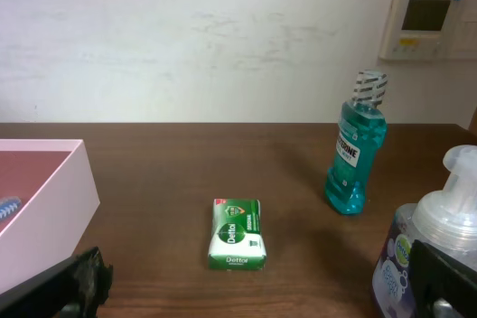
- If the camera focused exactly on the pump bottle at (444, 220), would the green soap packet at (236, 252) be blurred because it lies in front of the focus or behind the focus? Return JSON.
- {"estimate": "behind the focus"}
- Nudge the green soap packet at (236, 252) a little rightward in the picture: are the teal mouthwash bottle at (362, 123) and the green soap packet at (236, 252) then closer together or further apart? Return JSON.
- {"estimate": "closer together"}
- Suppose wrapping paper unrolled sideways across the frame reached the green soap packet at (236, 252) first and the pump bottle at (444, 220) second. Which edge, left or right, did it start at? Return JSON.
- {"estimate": "left"}
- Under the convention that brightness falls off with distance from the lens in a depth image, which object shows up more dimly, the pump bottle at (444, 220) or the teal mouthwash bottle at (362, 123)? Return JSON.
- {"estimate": "the teal mouthwash bottle"}
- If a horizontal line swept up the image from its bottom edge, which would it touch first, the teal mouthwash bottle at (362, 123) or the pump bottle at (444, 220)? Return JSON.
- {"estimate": "the pump bottle"}
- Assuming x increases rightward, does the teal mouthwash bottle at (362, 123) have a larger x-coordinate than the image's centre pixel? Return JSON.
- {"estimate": "yes"}
